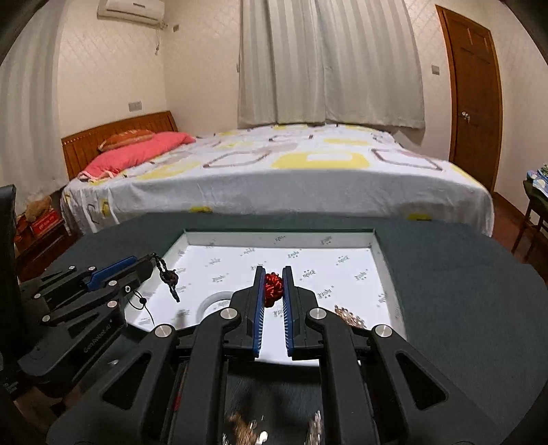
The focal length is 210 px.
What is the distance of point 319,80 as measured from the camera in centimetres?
142.3

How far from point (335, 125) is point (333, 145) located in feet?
3.104

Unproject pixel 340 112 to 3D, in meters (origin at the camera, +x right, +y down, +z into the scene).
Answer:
(0.555, -0.902, 1.537)

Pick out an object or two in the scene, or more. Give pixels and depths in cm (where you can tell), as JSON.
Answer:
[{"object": "red knotted charm", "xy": [273, 288], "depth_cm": 12.2}, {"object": "white bangle", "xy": [214, 303]}]

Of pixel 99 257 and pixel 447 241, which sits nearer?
pixel 447 241

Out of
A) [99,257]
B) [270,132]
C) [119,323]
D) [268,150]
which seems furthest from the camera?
[270,132]

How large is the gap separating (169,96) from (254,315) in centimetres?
253.5

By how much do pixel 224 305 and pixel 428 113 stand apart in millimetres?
2098

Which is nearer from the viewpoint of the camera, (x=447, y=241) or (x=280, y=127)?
(x=447, y=241)

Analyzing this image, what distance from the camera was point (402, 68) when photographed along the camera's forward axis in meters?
1.172

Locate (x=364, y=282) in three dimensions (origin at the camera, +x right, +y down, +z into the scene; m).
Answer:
(0.119, 0.082, 0.253)

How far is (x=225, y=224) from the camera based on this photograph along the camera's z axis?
47.1cm

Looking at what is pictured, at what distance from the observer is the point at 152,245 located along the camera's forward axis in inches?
15.96

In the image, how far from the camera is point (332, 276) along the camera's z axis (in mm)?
273

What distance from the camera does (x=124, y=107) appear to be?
136.9cm

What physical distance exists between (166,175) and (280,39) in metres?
1.566

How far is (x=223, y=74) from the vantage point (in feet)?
5.377

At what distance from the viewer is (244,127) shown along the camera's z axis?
6.027ft
